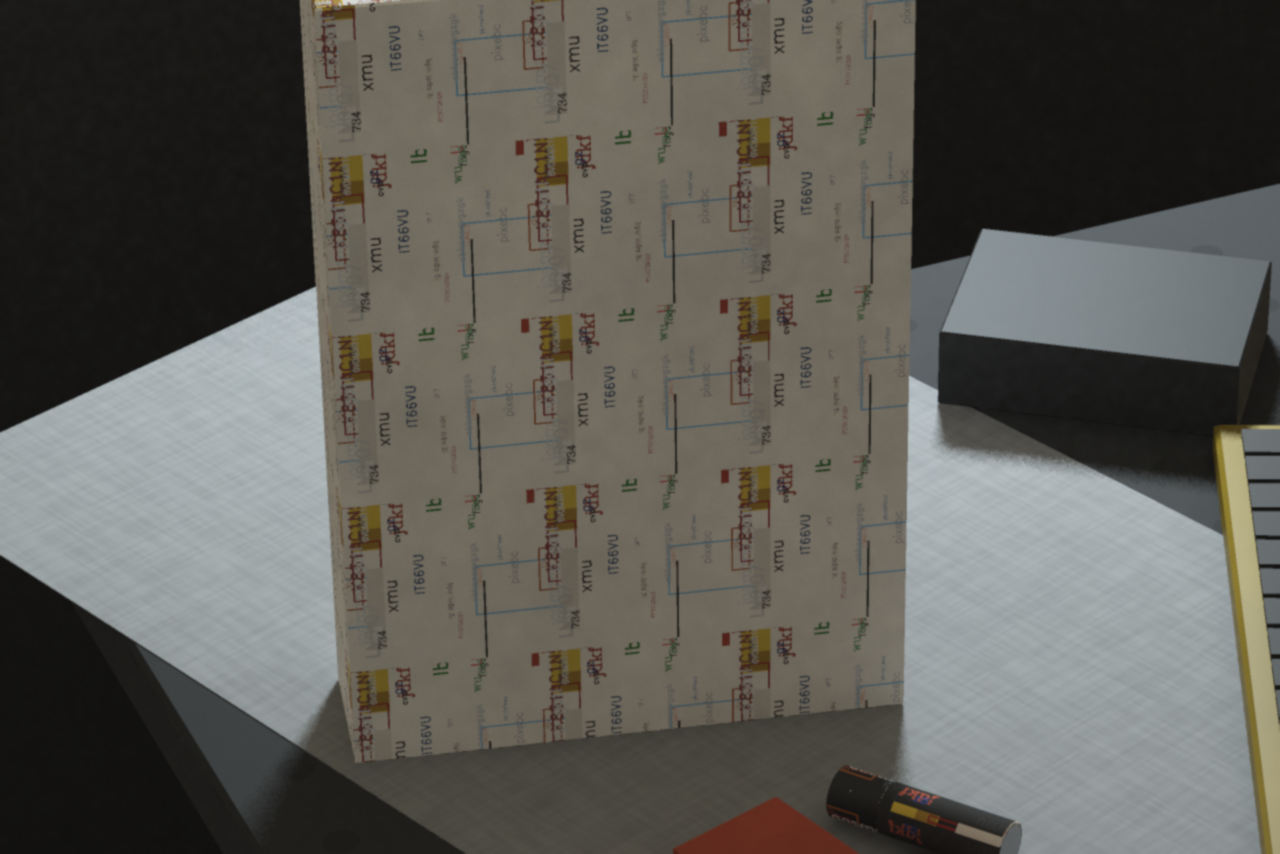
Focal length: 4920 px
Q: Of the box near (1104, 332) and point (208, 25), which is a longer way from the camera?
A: Point (208, 25)
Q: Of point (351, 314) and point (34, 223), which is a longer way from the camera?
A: Point (34, 223)
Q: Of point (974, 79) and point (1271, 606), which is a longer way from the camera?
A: Point (974, 79)
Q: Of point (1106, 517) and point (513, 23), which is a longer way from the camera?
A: Point (1106, 517)
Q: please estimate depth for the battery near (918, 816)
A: 1.64 meters
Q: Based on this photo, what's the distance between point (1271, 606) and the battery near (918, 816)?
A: 0.18 meters
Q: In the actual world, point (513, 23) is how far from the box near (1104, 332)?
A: 0.39 meters
